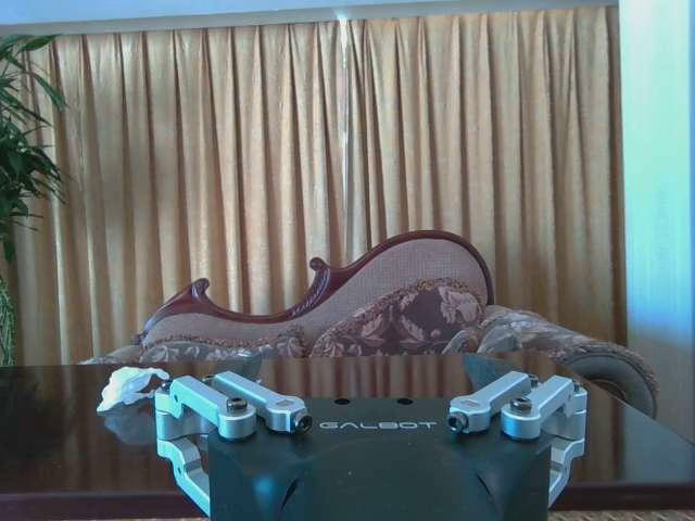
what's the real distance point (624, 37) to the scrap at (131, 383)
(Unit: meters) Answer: Straight line: 2.57 meters.
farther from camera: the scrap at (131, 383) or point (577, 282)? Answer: Point (577, 282) lies farther out.
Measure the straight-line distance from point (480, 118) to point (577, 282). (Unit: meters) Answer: I get 1.14 meters.
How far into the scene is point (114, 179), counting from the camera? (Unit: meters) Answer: Roughly 2.55 meters from the viewpoint.
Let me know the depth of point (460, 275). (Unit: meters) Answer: It's about 1.93 meters away.
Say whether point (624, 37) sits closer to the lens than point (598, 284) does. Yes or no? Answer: Yes.
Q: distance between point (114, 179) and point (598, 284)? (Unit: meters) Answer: Looks like 2.98 meters.
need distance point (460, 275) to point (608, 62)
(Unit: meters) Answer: Close to 1.71 meters.
